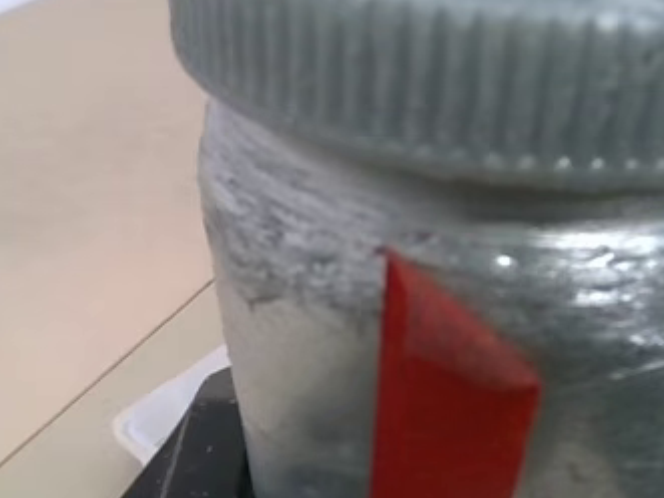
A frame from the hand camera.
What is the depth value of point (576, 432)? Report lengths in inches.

2.1 in, roughly.

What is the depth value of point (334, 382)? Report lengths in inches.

2.2 in, roughly.

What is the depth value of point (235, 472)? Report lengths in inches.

2.7 in, roughly.

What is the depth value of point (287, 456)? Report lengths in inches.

2.3 in, roughly.

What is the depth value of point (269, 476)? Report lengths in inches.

2.4 in, roughly.

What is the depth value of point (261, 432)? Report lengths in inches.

2.4 in, roughly.

